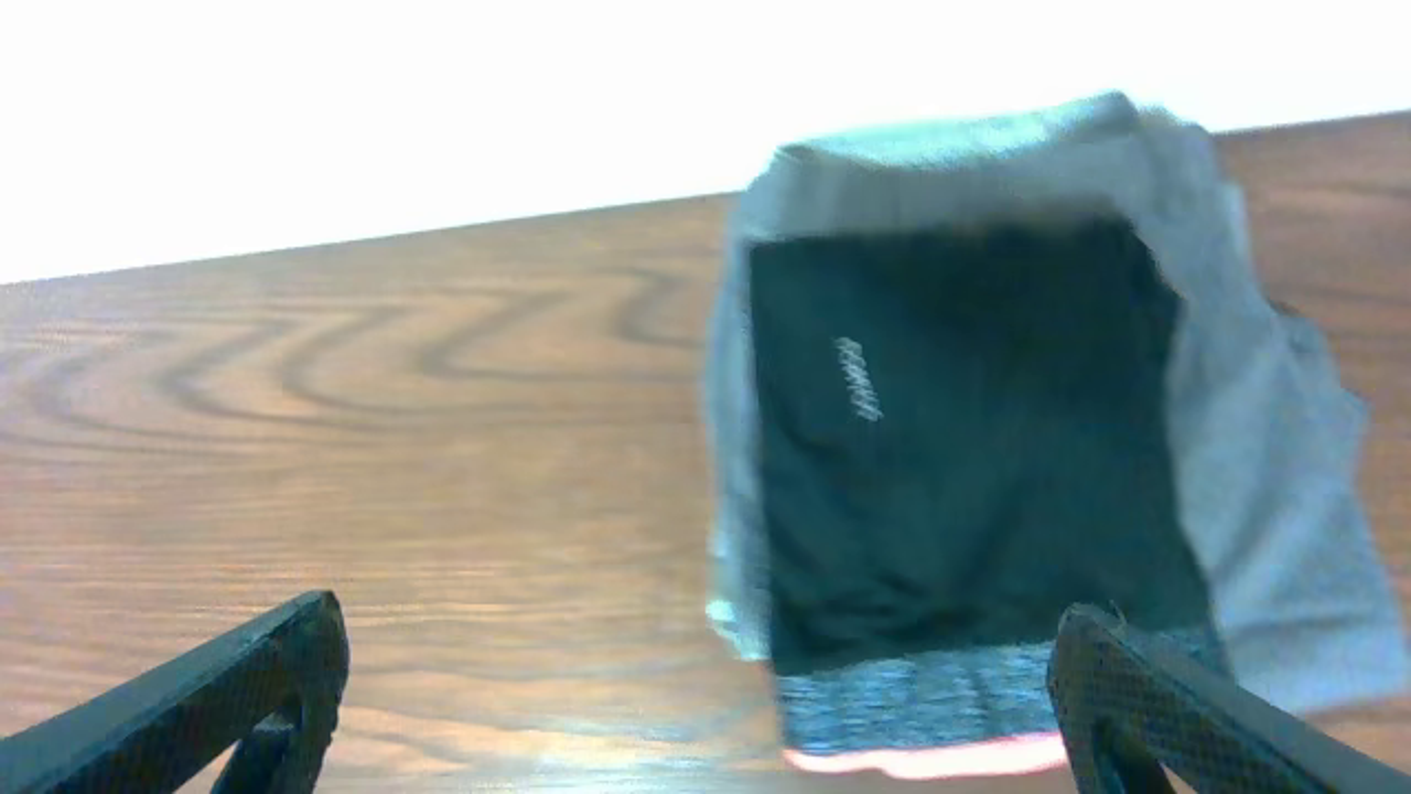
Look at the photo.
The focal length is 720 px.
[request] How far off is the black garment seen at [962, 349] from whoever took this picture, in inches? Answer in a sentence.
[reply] Seen from the camera, the black garment seen at [962, 349] lies at a depth of 13.5 inches.
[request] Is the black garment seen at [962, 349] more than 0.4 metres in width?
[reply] nope
